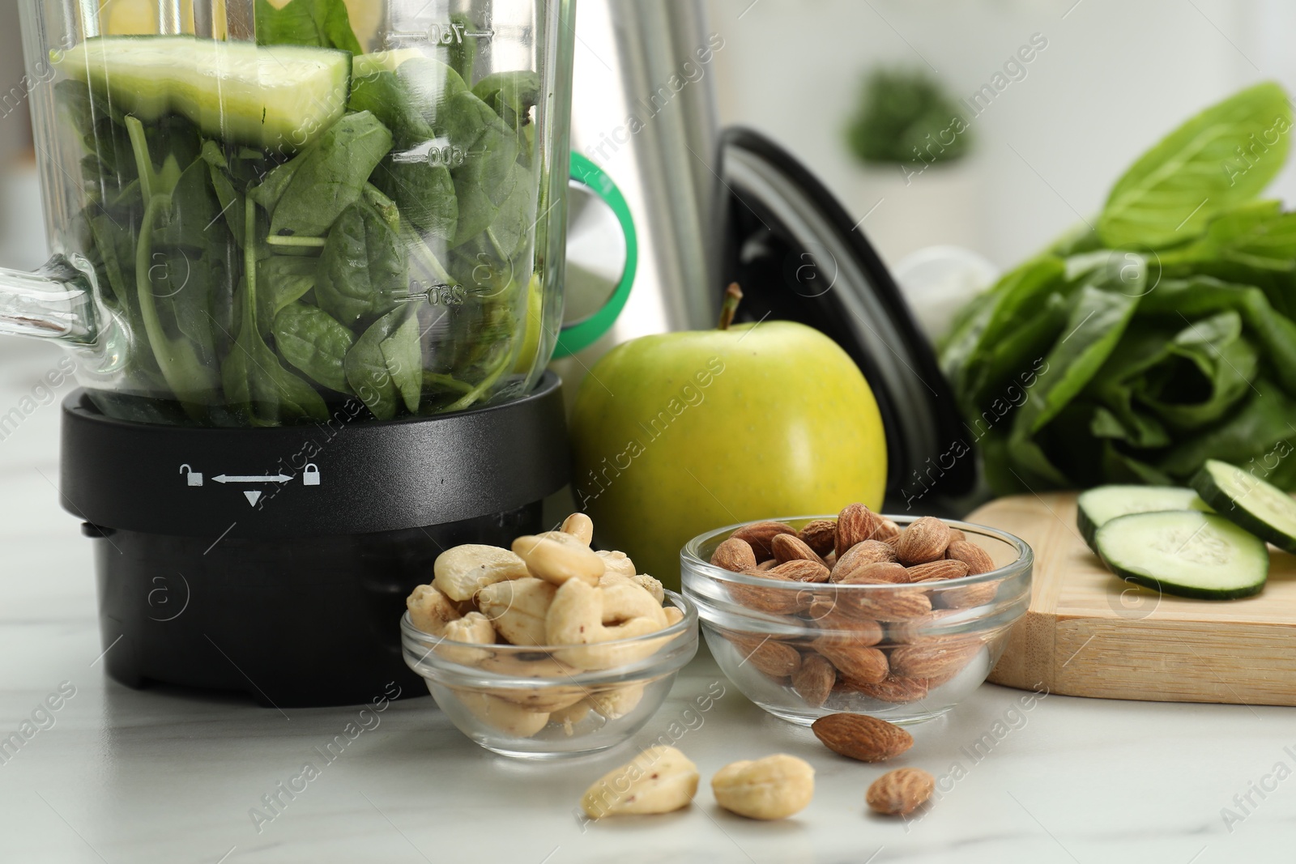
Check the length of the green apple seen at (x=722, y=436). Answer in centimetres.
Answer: approx. 8.1 centimetres
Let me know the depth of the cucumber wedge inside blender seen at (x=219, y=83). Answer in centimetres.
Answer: approx. 39.5 centimetres
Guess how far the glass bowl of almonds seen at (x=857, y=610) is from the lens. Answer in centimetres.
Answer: approx. 39.8 centimetres
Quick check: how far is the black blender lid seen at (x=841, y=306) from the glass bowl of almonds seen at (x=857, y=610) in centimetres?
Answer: approx. 18.9 centimetres
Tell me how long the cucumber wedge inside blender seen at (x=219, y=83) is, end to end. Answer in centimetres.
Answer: approx. 6.4 centimetres
